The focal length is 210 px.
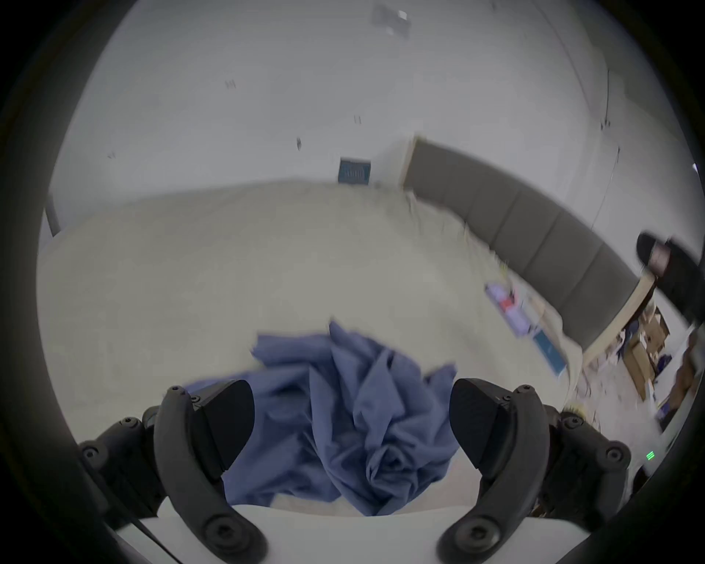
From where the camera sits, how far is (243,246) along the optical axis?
46.4 centimetres

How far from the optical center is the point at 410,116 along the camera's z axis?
86.3cm

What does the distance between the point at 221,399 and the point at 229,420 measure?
1.1 cm

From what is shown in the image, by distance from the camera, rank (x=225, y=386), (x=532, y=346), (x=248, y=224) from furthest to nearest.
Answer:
(x=248, y=224) → (x=532, y=346) → (x=225, y=386)

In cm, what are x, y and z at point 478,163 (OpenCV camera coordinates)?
(53.2, -51.0, 68.8)

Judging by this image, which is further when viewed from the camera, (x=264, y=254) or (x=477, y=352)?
(x=264, y=254)

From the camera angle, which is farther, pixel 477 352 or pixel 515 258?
pixel 515 258

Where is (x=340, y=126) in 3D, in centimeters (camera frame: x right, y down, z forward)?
(-5.9, -74.6, 80.9)

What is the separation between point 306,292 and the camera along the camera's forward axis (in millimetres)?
396

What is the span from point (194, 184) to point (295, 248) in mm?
728

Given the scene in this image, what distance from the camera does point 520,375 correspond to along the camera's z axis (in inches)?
13.36

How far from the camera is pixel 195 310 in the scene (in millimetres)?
295

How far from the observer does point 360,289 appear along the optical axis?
439mm

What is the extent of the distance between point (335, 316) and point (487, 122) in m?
1.633

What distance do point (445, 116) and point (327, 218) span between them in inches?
40.07

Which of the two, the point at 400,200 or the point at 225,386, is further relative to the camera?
the point at 400,200

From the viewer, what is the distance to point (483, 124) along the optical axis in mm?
967

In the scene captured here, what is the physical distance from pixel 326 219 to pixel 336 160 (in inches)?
18.26

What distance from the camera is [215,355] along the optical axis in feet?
0.826

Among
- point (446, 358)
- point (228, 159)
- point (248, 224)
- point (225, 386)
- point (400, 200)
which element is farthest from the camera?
point (400, 200)

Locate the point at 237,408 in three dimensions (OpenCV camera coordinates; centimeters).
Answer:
(-5.2, 5.6, 7.3)

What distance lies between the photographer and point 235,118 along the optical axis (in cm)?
60.9

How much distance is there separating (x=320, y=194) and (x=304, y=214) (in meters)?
0.273
